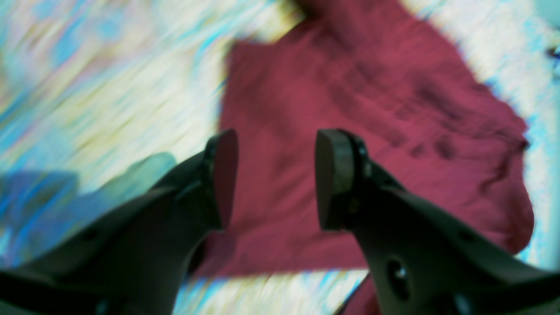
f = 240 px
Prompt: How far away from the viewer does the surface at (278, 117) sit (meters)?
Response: It's roughly 0.232 m from the lens.

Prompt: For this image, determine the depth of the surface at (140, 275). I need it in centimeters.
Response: Approximately 6.2 cm.

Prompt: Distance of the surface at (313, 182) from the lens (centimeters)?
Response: Its depth is about 25.0 cm.

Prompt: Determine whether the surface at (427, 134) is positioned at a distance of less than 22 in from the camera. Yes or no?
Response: Yes.

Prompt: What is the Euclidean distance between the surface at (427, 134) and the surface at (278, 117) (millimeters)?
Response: That's roughly 246 mm.

